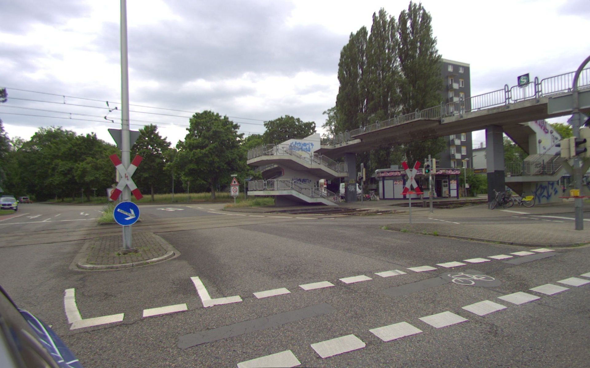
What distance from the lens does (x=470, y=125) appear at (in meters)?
20.0

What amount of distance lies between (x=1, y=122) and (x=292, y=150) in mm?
78220

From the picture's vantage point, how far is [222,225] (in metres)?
15.0

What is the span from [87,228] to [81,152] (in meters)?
55.0

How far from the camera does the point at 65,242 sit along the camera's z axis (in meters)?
10.8

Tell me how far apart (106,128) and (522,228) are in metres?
12.7

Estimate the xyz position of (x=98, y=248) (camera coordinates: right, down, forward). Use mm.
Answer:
(-5241, 1731, 8368)

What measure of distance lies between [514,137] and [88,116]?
93.4 feet

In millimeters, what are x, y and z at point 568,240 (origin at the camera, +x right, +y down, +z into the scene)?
(6755, 1356, 7464)

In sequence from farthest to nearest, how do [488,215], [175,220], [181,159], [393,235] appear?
1. [181,159]
2. [175,220]
3. [488,215]
4. [393,235]

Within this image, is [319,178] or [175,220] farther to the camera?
[319,178]

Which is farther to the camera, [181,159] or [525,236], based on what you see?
[181,159]

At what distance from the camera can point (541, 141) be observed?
71.0 feet

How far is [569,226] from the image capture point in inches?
399

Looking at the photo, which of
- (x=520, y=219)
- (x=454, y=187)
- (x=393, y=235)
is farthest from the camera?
(x=454, y=187)

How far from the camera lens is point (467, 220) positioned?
42.5 feet

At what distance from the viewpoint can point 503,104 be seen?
56.0 ft

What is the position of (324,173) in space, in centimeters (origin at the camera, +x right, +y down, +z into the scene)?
(298, -87, 2733)

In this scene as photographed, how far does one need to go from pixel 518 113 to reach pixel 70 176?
224ft

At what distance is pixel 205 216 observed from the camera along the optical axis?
2042 centimetres

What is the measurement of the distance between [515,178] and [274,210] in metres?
16.5

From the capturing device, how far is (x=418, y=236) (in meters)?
8.85

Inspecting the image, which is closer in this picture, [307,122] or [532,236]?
[532,236]
